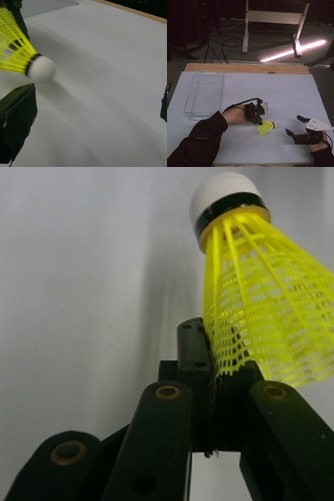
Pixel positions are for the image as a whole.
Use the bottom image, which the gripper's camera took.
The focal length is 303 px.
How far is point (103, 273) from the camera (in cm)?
16.0
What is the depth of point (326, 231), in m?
0.18
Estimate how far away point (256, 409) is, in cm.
7.0
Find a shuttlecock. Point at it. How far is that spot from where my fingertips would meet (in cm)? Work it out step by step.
Where the fingertips would meet: at (201, 354), depth ~ 11.4 cm
Shuttlecock: at (284, 316), depth ~ 8.8 cm
Forward = object depth - fingertip depth = 8.8 - 11.4 = -2.6 cm
Right of the fingertips ~ 2.2 cm
Down from the fingertips ~ -1.3 cm
Total distance = sqrt(forward**2 + right**2 + down**2) = sqrt((-2.6)**2 + 2.2**2 + (-1.3)**2) = 3.6 cm
